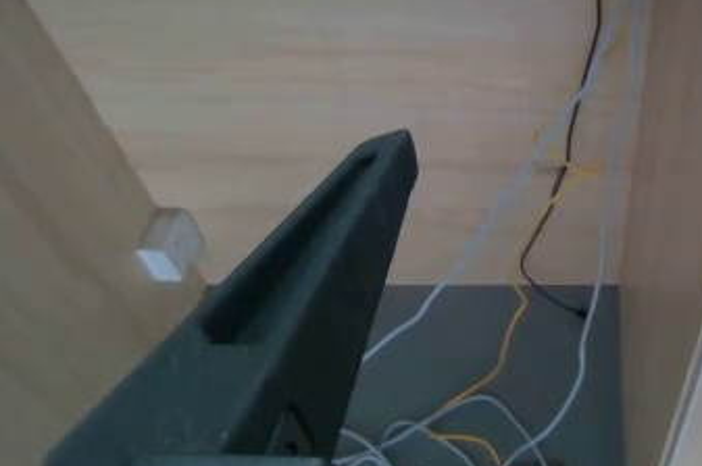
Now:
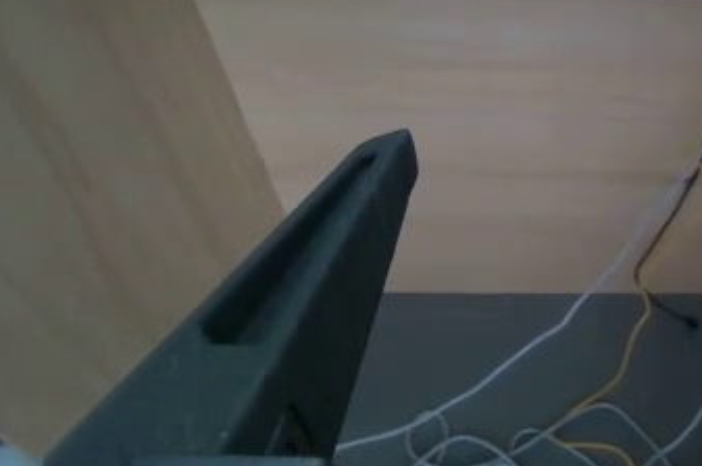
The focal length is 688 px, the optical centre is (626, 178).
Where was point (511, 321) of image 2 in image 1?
[396, 313]
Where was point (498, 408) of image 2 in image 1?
[374, 400]
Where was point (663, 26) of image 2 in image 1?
[494, 11]
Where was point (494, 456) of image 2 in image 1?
[363, 448]
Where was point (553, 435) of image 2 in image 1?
[426, 427]
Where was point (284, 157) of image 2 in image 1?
[141, 148]
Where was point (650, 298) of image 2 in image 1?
[533, 289]
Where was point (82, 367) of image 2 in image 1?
out of view
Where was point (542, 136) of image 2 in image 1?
[396, 125]
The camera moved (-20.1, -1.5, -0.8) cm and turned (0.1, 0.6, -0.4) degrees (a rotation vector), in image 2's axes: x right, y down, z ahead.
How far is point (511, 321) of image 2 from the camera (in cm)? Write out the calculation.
Same point in image 1: (396, 313)
Lens distortion: small
Without the rotation = (396, 313) rotated by (-0.1, -0.6, 0.4) degrees = (387, 313)
Shift in x = 387 − 511 = -124 px
Pixels from centre = 387 − 626 = -239 px
Depth = (focal length × move right − pixels from centre × move ahead) / shift = (688 × (-20.1) − (-239) × (-0.8)) / (-124) = (-13828.8 − 191.2) / (-124) = -14020 / (-124) = 113.1 cm
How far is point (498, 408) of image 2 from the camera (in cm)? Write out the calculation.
Same point in image 1: (374, 400)
Lens distortion: small
Without the rotation = (374, 400) rotated by (-0.1, -0.6, 0.4) degrees = (364, 400)
Shift in x = 364 − 498 = -134 px
Pixels from centre = 364 − 626 = -262 px
Depth = (focal length × move right − pixels from centre × move ahead) / shift = (688 × (-20.1) − (-262) × (-0.8)) / (-134) = (-13828.8 − 209.6) / (-134) = -14038.4 / (-134) = 104.8 cm
